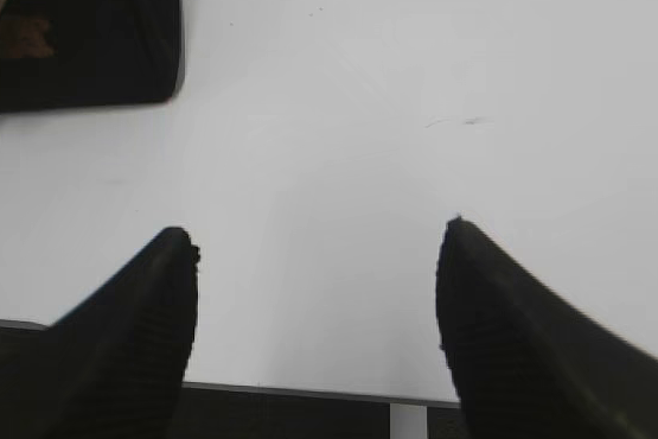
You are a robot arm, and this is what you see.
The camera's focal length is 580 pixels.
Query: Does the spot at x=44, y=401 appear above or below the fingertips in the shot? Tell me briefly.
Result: In the shot, the spot at x=44, y=401 is below the fingertips.
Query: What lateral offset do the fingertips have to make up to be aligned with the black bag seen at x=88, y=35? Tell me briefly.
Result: Approximately 0.132 m to the left.
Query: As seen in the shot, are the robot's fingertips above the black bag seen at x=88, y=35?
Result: No.
